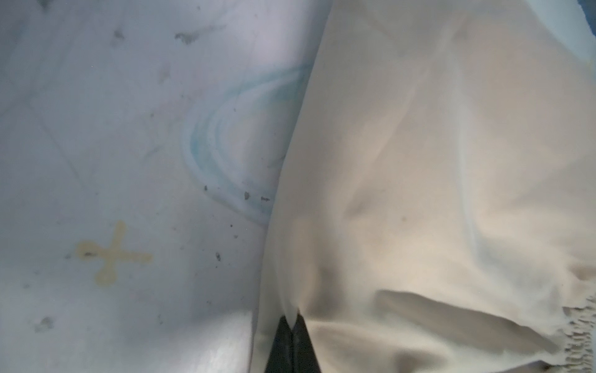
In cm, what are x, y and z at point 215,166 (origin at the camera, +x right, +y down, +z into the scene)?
(-3.4, -1.5, 9.3)

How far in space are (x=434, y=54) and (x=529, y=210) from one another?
89 millimetres

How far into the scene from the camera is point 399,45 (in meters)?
0.092

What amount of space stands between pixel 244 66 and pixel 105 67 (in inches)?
2.03

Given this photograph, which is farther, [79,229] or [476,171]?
[476,171]

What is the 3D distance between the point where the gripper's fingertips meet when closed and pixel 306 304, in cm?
1.7

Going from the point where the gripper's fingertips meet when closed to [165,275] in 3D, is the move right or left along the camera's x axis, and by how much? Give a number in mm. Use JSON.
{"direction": "left", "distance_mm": 52}

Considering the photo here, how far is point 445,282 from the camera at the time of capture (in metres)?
0.102

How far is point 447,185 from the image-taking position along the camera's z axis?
9.3 centimetres

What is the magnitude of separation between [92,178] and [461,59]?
15.8cm

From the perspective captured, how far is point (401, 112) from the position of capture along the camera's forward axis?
0.091 metres

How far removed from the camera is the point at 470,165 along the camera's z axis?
0.313 ft

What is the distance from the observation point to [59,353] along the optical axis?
77 millimetres

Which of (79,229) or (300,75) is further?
(300,75)

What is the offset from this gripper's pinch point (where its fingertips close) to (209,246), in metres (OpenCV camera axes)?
(-0.036, -0.032, 0.001)

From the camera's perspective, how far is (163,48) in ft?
0.271

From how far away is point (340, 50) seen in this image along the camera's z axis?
0.101 meters

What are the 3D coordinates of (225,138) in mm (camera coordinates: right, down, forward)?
(-30, -27, 94)

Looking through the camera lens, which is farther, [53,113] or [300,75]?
[300,75]

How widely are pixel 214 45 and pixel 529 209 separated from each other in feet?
0.557

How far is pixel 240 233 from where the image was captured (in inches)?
3.91

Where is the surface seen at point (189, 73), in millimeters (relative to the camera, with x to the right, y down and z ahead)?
(-42, -50, 87)

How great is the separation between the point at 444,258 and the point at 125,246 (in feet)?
0.455
